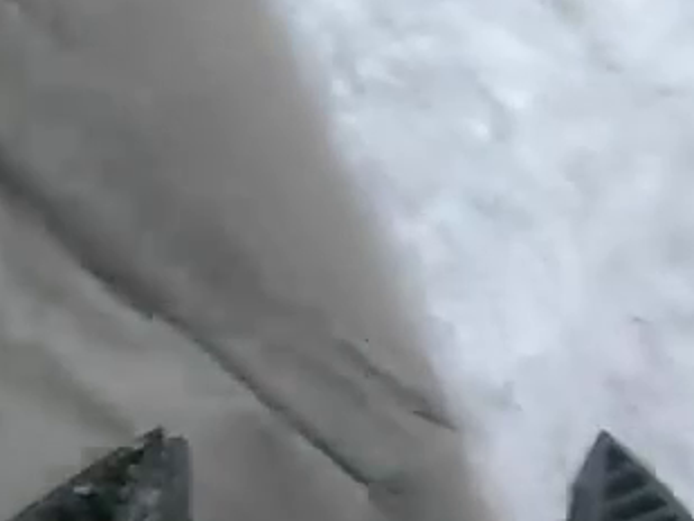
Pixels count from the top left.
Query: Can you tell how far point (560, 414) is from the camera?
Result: 191 mm.
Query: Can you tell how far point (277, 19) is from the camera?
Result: 152 mm.
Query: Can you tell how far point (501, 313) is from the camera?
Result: 180 mm.
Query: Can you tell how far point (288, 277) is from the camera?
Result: 167 mm.
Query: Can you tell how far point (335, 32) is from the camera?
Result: 155 mm.
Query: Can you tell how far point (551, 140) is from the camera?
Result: 171 mm.
